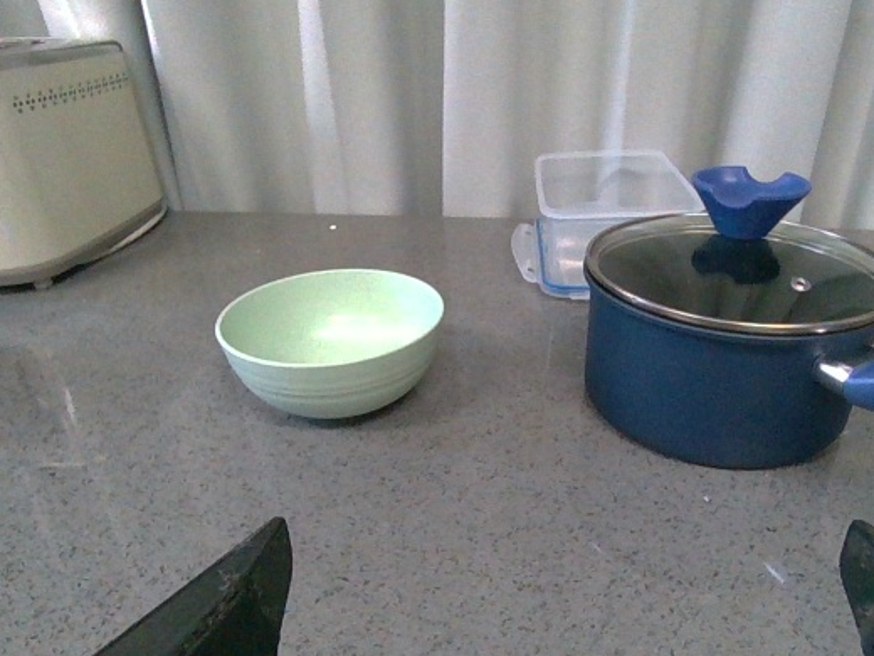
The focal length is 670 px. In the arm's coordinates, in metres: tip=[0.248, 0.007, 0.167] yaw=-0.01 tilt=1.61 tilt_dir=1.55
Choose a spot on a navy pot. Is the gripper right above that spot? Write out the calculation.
Navy pot: at (716, 370)
Spot straight below the gripper: below the picture
Offset right in the picture ~ 0.097 m
Offset up in the picture ~ 0.214 m
Picture right, in the arm's axes = (cos(yaw), sin(yaw)) = (cos(-0.01), sin(-0.01)) = (1.000, -0.010)
Picture up, in the arm's axes = (-sin(yaw), cos(yaw)) = (0.010, 1.000)
Move = offset right * picture right + offset up * picture up = 0.097 * (1.000, -0.010) + 0.214 * (0.010, 1.000) = (0.099, 0.213) m
Target = tip + move = (0.248, 0.007) + (0.099, 0.213) = (0.347, 0.220) m
Distance to move = sqrt(0.099**2 + 0.213**2) = 0.235 m
Lined up (within 0.02 m)? 0.235 >= 0.02, so no
